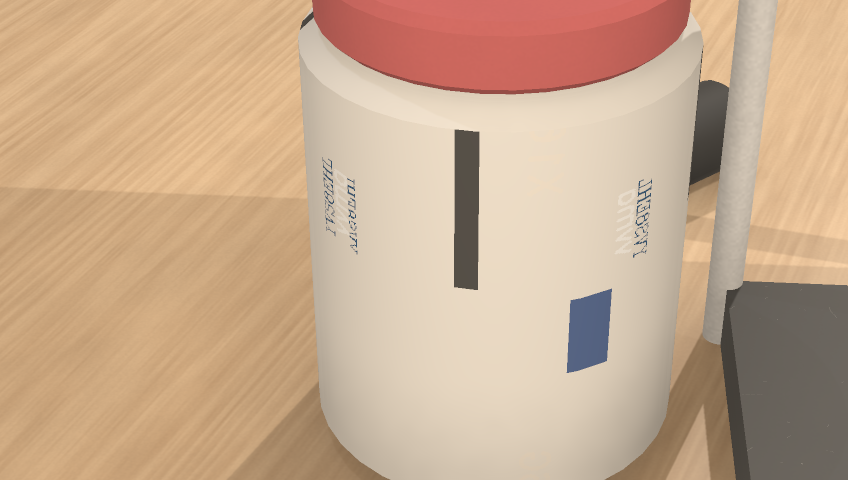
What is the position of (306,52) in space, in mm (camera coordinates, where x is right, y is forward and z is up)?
(-24, 317, 38)

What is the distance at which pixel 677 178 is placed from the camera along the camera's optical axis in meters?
0.320

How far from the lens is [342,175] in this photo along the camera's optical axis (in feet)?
1.029

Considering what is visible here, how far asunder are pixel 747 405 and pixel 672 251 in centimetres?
4.5

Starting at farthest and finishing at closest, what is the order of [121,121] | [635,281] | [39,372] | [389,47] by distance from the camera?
[121,121]
[39,372]
[635,281]
[389,47]

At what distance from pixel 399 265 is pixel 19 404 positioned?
0.120m

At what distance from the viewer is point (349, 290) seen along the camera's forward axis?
329mm

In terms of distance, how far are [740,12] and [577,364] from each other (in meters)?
0.090

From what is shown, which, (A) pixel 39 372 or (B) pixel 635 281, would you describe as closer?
(B) pixel 635 281

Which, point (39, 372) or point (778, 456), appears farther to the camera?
point (39, 372)

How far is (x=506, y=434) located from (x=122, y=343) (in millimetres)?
119

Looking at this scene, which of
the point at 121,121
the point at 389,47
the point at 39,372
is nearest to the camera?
the point at 389,47

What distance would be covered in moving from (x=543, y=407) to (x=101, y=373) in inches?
4.84

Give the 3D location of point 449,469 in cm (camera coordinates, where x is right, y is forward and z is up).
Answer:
(0.6, 33.9, -5.0)

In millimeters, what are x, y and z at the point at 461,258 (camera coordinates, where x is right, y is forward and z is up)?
(7, 308, -4)

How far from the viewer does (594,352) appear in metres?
0.325

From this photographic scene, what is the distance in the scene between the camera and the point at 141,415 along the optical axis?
37.7cm

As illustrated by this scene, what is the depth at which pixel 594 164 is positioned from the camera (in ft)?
0.980

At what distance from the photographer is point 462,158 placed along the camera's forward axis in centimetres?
29.5

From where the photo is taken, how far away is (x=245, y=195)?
461mm

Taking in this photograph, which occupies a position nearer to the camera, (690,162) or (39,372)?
(690,162)

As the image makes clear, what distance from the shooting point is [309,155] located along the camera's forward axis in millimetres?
328

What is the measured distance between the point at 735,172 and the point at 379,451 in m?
0.107
